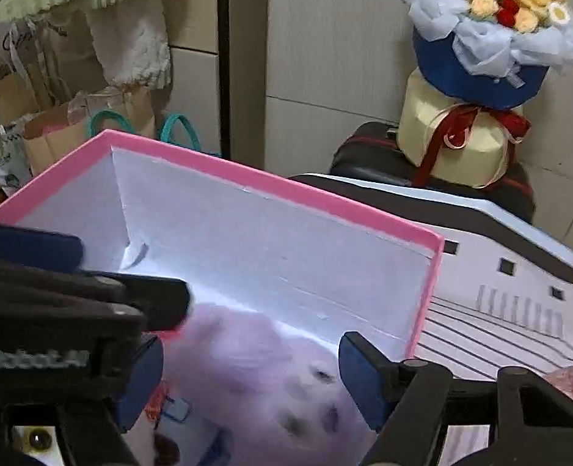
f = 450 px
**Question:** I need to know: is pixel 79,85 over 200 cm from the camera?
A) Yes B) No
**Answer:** B)

